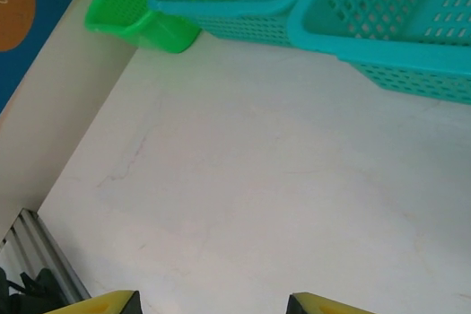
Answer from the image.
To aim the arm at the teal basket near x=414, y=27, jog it 0.180 meters right and 0.056 meters up.
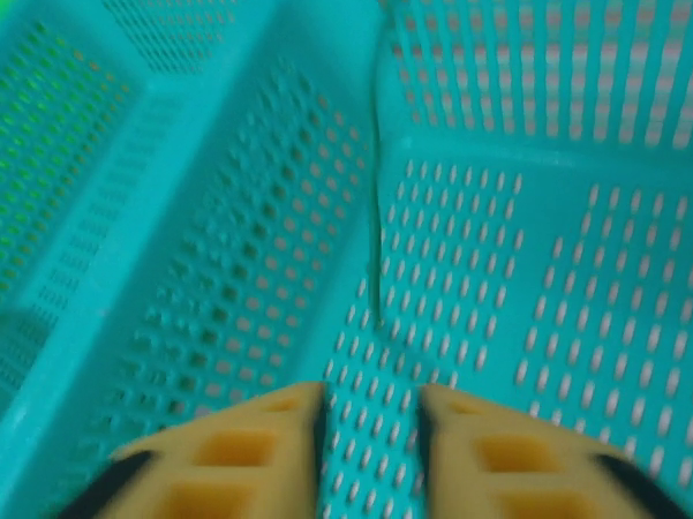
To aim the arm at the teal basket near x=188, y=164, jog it 0.075 meters left and 0.018 meters up.
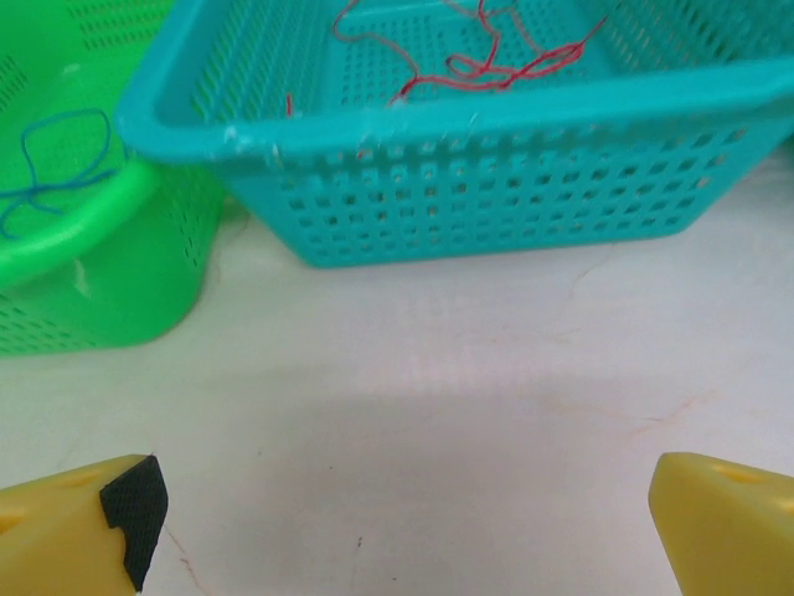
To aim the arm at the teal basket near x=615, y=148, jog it 0.072 meters right and 0.046 meters up.
